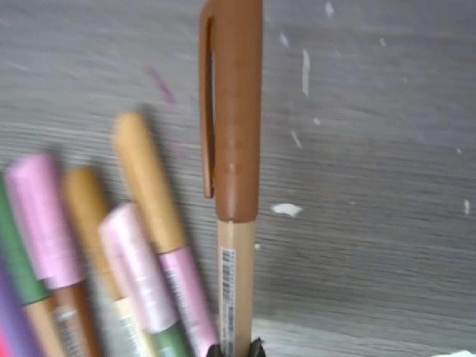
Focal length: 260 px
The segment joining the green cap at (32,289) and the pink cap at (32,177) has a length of 5.0 cm.
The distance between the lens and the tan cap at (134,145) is 11.0 cm.
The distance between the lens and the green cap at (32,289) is 12.2 cm.
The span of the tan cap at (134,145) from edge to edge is 1.6 cm.
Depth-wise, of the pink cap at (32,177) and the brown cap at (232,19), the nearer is the brown cap.
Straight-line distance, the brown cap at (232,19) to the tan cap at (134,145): 6.7 cm.
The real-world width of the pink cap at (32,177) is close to 2.2 cm.
